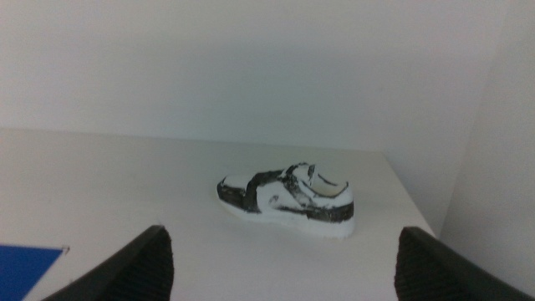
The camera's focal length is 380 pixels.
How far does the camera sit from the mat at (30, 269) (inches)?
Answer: Roughly 13.9 inches from the viewpoint.
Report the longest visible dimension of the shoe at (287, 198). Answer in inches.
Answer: Around 6.5 inches, longest side.
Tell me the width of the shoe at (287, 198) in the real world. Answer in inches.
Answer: Best guess: 2.9 inches.
